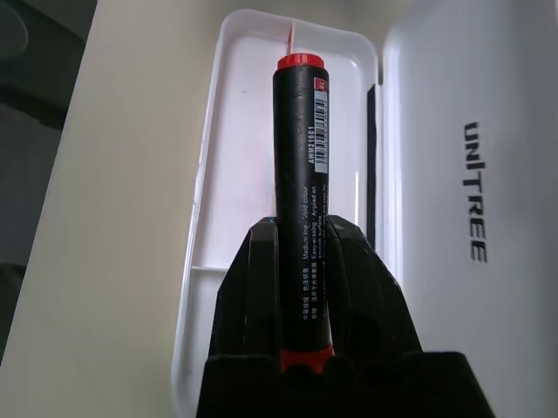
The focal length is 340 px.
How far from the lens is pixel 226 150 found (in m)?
0.172

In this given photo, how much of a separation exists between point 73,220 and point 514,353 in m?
0.173

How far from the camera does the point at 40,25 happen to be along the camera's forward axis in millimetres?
312

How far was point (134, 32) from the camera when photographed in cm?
17.7

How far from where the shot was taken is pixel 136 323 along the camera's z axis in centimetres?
14.8

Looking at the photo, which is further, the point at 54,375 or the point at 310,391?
the point at 54,375

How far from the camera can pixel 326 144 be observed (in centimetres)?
11.3

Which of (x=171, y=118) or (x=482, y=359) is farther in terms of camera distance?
(x=171, y=118)

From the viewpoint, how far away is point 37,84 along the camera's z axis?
0.310 m

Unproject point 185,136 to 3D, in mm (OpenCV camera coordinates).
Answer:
(-44, -36, 171)

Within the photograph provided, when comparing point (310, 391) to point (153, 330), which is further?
point (153, 330)

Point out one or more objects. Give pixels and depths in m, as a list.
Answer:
- pen (302,173): 0.109 m

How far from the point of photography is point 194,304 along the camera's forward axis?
0.502ft

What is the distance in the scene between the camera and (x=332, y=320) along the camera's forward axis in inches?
3.89

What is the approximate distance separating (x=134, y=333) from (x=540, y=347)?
144mm

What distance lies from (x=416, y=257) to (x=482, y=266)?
0.108ft

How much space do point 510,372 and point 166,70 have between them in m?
0.189

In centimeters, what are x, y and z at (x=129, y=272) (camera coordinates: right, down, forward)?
(-6.4, 2.8, 15.2)
